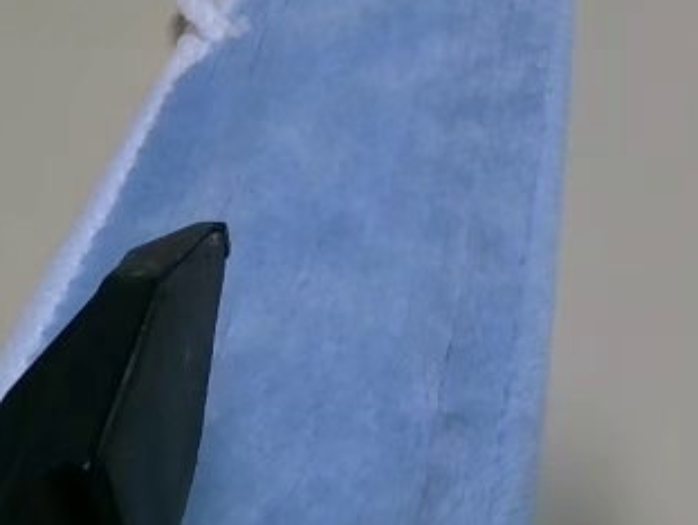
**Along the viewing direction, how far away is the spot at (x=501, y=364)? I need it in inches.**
7.8

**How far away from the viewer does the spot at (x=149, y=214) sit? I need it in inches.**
9.2

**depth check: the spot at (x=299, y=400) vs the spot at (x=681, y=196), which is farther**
spot at (x=681, y=196)

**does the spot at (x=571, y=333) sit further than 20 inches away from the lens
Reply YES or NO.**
NO

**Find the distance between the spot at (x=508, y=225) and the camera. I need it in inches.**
8.7

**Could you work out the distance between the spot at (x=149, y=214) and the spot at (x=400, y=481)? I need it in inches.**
3.8

